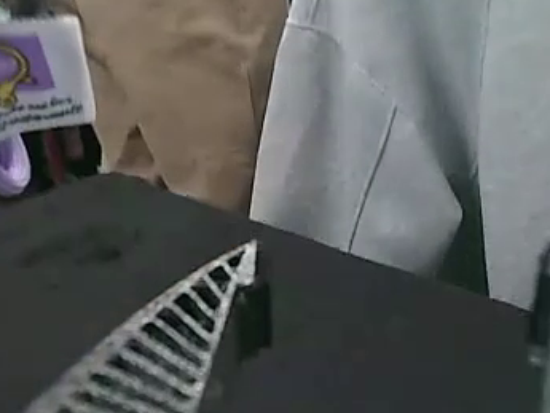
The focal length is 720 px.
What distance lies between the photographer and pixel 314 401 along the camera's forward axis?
16.64 inches

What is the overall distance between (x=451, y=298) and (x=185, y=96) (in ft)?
1.347

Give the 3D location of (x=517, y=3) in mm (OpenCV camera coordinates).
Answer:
(172, -144, 494)

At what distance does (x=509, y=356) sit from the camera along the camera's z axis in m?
0.443

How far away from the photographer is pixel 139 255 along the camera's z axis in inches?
23.06

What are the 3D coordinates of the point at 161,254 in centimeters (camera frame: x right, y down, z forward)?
(-8.9, 3.7, 58.4)

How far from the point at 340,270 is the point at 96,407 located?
0.460 meters

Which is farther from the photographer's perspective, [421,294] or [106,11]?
[106,11]

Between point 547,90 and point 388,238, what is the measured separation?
0.635ft

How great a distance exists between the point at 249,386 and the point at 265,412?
0.081 feet

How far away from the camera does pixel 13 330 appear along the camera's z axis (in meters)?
0.512

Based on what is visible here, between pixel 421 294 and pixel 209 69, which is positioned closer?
pixel 421 294

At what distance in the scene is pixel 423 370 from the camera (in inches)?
17.27

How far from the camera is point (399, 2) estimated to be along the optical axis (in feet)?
1.836

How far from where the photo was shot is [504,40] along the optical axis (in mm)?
502

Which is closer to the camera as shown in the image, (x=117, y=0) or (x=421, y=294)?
(x=421, y=294)

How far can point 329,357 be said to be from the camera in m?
0.456

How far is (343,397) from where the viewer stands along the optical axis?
42.3cm

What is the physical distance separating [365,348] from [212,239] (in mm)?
185

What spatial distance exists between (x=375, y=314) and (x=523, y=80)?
195 millimetres

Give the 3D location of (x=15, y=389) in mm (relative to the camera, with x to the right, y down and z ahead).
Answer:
(-155, 109, 462)
